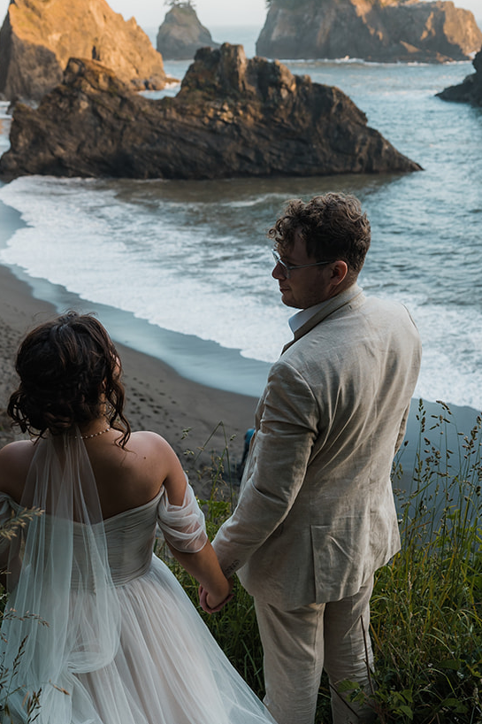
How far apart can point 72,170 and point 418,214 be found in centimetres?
1330

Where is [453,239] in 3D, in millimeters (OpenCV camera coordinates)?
(5041, -2885, 18850)

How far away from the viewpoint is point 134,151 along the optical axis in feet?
95.3

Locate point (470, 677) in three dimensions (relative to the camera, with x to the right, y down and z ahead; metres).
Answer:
(0.79, 1.09, 2.58)

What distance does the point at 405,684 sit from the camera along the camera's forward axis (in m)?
2.75

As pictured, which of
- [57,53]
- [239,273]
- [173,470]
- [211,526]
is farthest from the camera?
[57,53]

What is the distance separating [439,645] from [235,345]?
8646mm

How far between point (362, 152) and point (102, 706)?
28.7 m

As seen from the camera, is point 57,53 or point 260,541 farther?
point 57,53

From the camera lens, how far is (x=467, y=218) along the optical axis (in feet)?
69.7

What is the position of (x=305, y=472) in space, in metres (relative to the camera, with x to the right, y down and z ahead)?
(0.21, 0.37, 2.46)

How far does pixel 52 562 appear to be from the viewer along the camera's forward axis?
2.20 m

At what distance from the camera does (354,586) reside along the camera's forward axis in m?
2.59

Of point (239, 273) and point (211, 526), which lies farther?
point (239, 273)

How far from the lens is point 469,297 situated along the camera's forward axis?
14123 millimetres

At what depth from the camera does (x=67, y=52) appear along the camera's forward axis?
5865 cm

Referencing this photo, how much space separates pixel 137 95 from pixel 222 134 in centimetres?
380

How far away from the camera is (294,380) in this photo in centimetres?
232

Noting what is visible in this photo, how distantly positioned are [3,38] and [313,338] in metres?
60.5

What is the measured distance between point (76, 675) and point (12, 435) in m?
5.69

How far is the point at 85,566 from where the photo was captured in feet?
7.34

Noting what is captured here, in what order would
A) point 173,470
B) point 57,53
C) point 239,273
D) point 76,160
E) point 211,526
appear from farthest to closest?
1. point 57,53
2. point 76,160
3. point 239,273
4. point 211,526
5. point 173,470

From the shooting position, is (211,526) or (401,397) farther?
(211,526)
